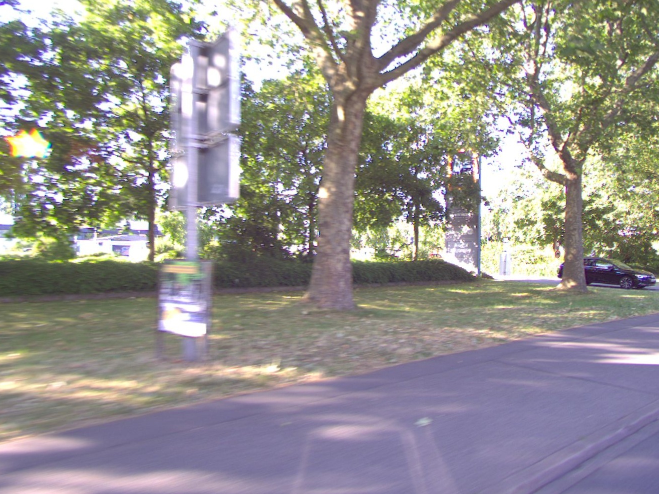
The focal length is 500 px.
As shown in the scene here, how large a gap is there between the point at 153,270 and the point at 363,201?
1122 cm

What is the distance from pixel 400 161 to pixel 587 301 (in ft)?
34.2

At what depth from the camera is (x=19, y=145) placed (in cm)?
1772

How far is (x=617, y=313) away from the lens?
12258 mm

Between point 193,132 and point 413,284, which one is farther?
point 413,284

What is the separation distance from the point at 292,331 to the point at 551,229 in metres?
31.7

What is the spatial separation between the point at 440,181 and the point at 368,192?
4518 mm

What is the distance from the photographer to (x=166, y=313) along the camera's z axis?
20.4 feet

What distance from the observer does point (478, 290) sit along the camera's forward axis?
19447 millimetres

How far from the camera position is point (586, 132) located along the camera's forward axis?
16896 millimetres

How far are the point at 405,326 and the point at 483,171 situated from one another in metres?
21.5

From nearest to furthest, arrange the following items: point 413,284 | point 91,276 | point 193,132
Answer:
point 193,132
point 91,276
point 413,284

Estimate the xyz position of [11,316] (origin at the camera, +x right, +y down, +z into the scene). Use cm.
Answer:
(-659, 138, 1031)

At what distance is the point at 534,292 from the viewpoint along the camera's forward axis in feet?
62.9

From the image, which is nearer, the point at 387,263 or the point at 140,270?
the point at 140,270

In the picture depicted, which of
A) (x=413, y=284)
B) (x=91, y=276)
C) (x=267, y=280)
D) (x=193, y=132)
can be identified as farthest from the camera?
(x=413, y=284)

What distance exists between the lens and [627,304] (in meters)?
14.7

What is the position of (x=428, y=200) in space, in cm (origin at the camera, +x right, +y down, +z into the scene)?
(506, -227, 2529)

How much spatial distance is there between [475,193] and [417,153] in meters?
3.53

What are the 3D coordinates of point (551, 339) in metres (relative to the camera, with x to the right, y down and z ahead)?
(3.87, 1.55, 8.63)

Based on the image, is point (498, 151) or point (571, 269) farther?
point (498, 151)

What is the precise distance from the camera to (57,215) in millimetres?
15830

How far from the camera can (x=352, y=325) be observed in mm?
9064
